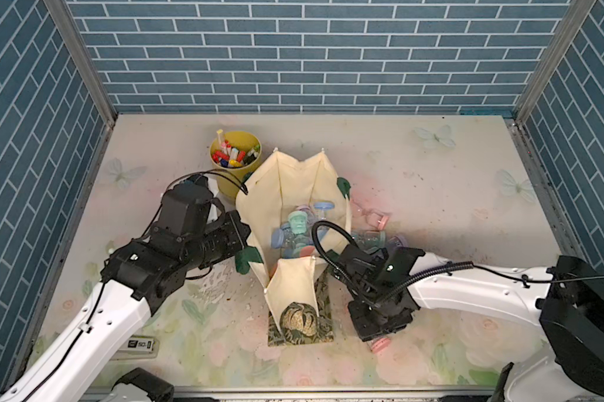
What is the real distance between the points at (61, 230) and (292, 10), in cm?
76.4
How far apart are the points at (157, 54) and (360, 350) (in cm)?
84.8
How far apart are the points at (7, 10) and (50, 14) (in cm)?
15.0
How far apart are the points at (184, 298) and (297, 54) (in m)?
0.643
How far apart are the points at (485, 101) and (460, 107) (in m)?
0.071
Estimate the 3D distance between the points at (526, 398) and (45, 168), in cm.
100.0
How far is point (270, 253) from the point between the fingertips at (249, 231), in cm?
16.1
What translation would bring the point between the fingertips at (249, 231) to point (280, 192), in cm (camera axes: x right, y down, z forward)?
4.8, -5.2, 19.3
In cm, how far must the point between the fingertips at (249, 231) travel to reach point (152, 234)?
22.9
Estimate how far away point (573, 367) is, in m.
0.461
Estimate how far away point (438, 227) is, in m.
1.013
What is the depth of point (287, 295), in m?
0.771
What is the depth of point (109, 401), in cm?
59.8
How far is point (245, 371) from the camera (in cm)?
81.2
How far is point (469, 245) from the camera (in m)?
0.987
